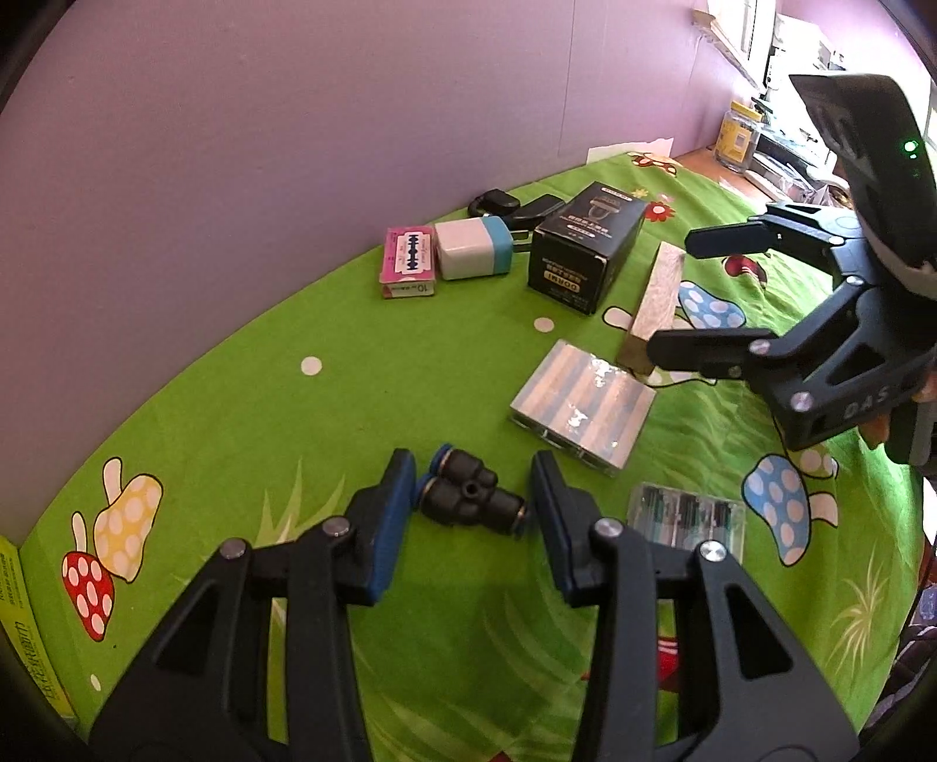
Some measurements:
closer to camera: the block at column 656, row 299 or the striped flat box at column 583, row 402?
the striped flat box
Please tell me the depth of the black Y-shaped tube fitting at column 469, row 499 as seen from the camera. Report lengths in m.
0.114 m
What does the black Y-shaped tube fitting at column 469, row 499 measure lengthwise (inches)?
1.3 in
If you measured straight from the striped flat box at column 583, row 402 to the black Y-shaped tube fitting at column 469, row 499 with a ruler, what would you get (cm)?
5.8 cm
